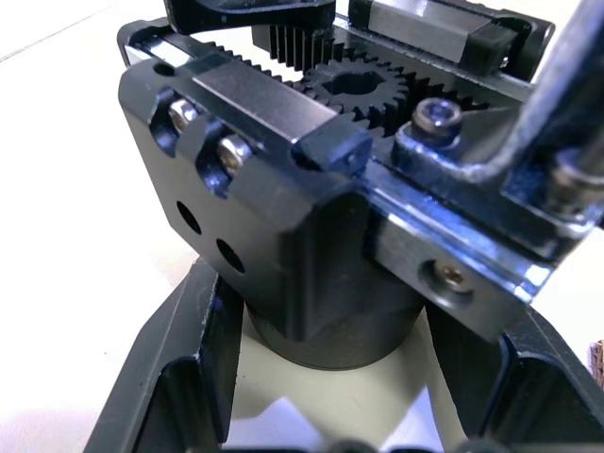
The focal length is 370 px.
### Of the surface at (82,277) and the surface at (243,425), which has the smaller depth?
the surface at (243,425)

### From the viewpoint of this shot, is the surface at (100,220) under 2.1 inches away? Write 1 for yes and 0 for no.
0

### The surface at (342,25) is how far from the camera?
around 3 inches

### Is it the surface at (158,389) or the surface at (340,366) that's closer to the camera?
the surface at (158,389)

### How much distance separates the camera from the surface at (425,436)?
around 3 inches

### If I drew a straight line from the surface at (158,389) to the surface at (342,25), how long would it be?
around 3 inches

